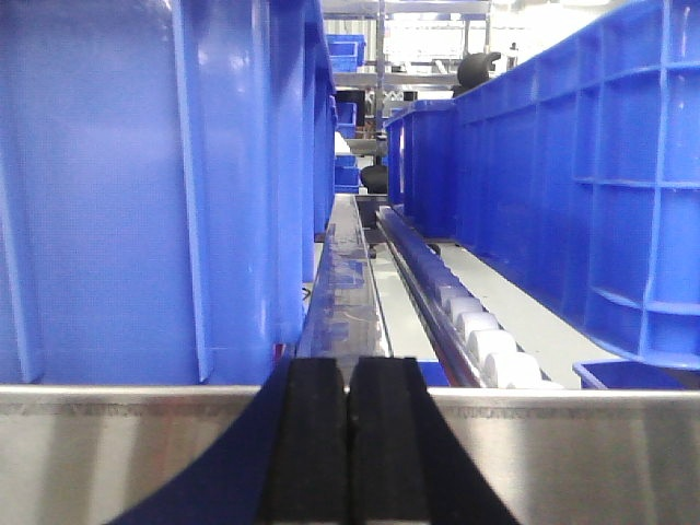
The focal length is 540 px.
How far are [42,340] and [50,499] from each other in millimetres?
62

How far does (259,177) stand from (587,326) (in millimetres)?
191

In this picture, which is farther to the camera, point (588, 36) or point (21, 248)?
point (588, 36)

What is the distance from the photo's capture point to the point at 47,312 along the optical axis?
21.9cm

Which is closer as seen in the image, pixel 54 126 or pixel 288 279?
pixel 54 126

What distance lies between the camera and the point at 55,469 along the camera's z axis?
0.20m

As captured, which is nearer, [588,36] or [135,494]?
[135,494]

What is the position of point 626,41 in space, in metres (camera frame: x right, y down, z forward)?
(0.131, -0.090, 0.249)

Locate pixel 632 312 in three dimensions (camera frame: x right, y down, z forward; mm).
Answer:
(134, 34, 249)

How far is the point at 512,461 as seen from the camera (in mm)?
191

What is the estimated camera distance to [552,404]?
19.2cm

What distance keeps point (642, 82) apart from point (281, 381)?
22.1cm

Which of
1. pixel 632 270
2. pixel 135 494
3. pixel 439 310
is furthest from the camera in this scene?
pixel 439 310

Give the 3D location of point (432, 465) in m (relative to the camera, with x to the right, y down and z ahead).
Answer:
(0.013, 0.031, 0.075)

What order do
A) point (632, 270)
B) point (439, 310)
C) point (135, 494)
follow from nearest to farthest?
1. point (135, 494)
2. point (632, 270)
3. point (439, 310)

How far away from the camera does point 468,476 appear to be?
0.07 m

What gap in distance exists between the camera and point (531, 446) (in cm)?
19.1

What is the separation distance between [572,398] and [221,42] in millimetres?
180

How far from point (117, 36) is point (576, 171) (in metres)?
0.24

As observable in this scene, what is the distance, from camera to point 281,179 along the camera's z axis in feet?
0.86

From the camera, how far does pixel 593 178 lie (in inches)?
10.95

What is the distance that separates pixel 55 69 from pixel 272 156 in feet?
0.30

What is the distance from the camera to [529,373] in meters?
0.29
